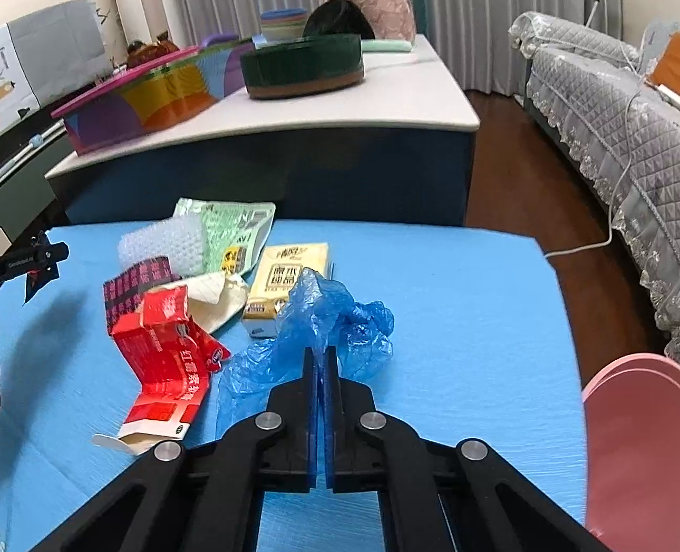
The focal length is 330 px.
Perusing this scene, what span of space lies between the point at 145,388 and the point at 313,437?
0.581 feet

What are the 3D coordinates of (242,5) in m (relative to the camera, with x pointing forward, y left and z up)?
(1.456, 0.581, 1.734)

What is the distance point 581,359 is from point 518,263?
0.428 metres

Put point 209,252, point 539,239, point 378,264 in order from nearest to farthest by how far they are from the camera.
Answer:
point 378,264, point 209,252, point 539,239

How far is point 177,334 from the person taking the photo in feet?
0.599

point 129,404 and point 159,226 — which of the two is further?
point 159,226

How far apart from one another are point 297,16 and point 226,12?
1.557m

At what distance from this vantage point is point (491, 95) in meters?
1.646

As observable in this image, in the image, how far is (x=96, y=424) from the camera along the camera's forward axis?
0.172 meters

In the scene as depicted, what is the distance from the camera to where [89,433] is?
0.166 meters

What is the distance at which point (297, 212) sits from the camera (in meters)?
0.305

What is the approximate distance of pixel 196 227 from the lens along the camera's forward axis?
0.893 feet

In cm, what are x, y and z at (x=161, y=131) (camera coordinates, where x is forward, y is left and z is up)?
(30.0, 20.0, 16.6)

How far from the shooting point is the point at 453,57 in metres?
1.545

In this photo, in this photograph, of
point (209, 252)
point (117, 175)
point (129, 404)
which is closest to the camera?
point (129, 404)

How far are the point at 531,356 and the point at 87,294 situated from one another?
0.412 metres

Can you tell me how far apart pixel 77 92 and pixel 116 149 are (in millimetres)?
1438

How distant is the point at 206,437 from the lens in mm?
170

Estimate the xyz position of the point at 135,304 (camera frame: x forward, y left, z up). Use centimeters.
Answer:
(22.8, 16.7, -2.3)

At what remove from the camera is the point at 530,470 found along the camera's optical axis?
135 mm

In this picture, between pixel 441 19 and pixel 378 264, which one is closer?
pixel 378 264

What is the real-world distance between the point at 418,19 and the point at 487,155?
3.571 feet
